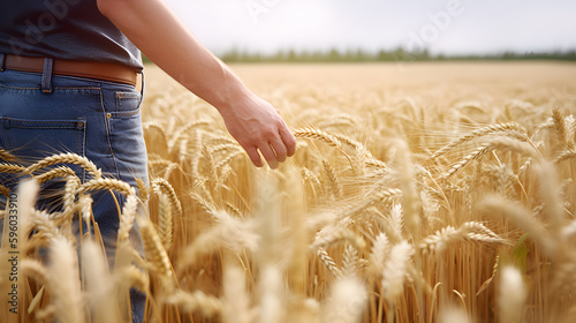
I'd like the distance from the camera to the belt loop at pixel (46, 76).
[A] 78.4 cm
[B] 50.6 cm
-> [A]
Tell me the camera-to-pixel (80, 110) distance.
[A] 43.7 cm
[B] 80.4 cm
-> [B]
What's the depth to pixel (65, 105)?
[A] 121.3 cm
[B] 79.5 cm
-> [B]
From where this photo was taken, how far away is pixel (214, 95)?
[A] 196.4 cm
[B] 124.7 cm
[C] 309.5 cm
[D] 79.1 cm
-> [D]
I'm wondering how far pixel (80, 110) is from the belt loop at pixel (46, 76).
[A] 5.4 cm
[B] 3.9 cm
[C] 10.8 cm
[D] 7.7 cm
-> [D]
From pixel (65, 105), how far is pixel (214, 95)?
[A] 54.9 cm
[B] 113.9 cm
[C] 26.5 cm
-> [C]
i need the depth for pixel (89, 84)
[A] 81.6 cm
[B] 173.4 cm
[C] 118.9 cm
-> [A]
